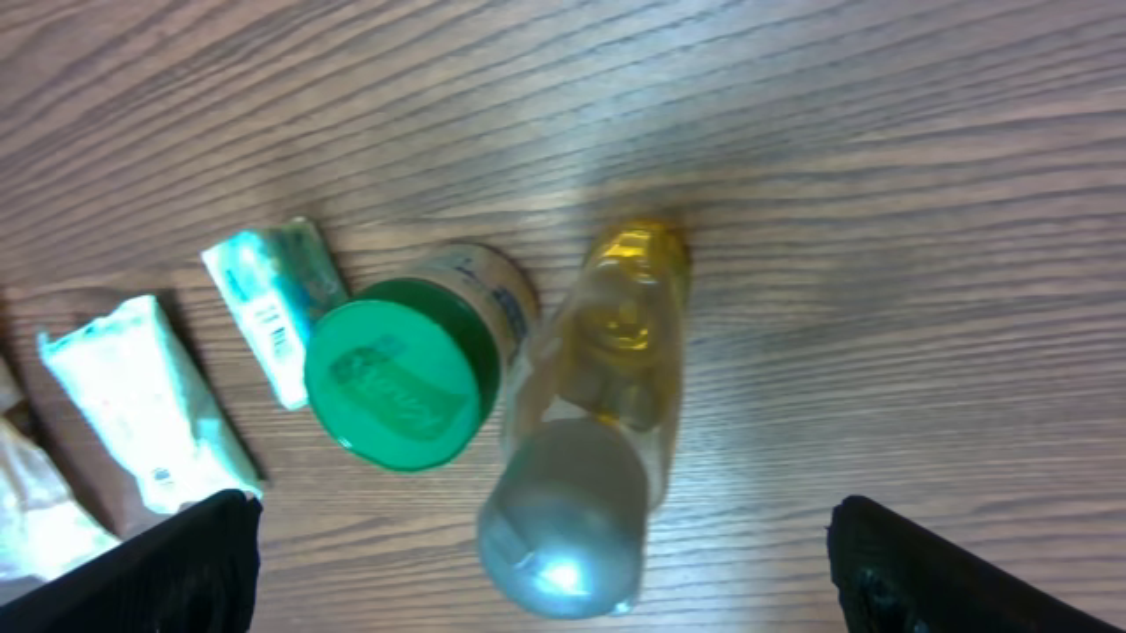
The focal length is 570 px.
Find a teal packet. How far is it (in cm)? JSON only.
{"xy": [271, 269], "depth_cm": 23.1}
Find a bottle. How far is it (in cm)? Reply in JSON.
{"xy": [588, 436], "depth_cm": 11.0}
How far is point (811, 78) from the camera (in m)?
0.208
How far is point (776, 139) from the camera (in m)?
0.217
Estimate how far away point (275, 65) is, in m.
0.249
